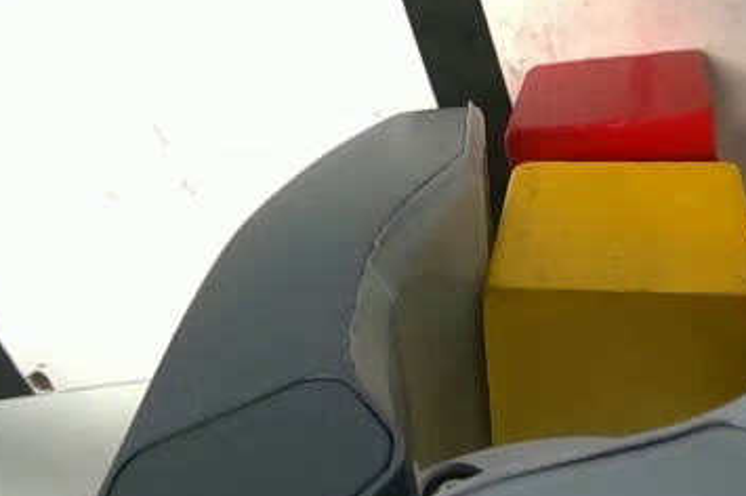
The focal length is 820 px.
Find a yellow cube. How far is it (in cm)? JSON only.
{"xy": [627, 284], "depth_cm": 11.5}
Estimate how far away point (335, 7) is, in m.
0.196
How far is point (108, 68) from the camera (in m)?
0.214
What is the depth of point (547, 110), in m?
0.165
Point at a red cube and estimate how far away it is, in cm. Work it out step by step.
Location: (637, 108)
Edges: (512, 110), (712, 105)
Apparent span = √((712 − 512)² + (110 − 105)²) = 200 px
Actual span ≈ 3.9 cm
Distance from the camera = focal length × actual span ÷ apparent span = 820 × 3.9 ÷ 200 = 16.0 cm
